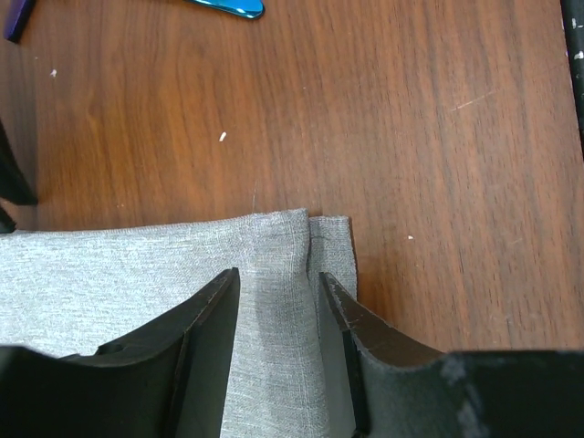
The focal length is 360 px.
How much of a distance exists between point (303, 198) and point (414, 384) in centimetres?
14.1

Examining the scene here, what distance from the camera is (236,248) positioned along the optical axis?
168 mm

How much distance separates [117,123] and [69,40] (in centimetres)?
7.3

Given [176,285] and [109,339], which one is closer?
[176,285]

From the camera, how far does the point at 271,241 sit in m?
0.16

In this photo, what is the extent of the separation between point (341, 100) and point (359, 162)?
33 mm

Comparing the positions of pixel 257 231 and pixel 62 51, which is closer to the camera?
pixel 257 231

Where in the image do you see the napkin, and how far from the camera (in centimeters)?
[137, 265], 18.3 centimeters

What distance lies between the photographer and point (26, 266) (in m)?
0.21

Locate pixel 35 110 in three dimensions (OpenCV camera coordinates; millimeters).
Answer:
(-181, -77, 243)

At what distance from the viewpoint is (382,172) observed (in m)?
0.17

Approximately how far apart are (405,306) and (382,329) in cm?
8.1

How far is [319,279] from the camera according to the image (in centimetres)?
13.6

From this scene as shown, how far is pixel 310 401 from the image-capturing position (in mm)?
163

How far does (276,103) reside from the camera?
0.19 meters

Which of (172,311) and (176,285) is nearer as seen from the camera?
(172,311)

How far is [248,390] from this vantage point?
0.18 metres

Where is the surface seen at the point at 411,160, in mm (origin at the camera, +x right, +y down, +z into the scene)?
(52, -29, 164)
